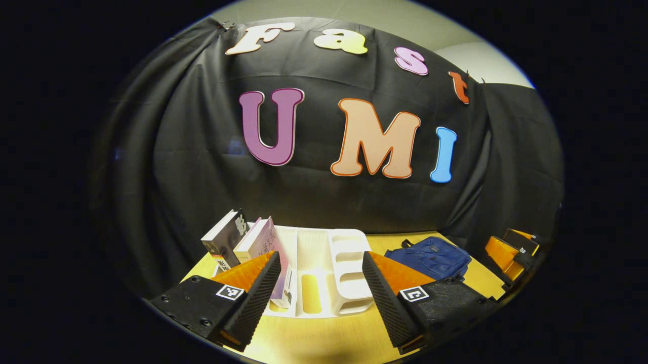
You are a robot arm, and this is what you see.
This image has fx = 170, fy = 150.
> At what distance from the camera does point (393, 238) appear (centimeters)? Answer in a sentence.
The depth is 70.4 centimeters.
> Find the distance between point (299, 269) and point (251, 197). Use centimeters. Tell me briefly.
approx 37.3 centimeters
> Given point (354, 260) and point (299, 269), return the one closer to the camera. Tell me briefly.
Should be point (354, 260).
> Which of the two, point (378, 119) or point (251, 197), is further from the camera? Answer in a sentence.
I'd go with point (251, 197).
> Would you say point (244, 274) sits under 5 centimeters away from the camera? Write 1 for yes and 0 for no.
0
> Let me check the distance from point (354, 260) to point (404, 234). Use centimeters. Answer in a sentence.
I get 54.7 centimeters.
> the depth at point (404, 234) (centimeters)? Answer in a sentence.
The depth is 75.2 centimeters.
